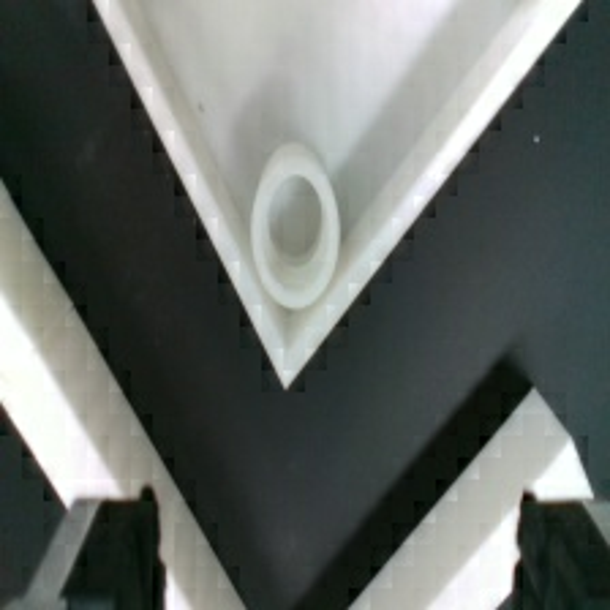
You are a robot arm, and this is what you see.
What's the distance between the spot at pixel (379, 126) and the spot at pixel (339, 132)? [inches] Best guess: 0.6 inches.
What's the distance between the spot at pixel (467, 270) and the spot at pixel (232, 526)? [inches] Best guess: 5.0 inches.
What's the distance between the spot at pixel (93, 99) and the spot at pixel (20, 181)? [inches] Best guess: 1.4 inches.
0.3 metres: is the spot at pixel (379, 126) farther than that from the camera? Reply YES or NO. NO.
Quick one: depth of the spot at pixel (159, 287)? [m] Close to 0.183 metres.
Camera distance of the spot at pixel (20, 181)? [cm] Roughly 17.3 centimetres.
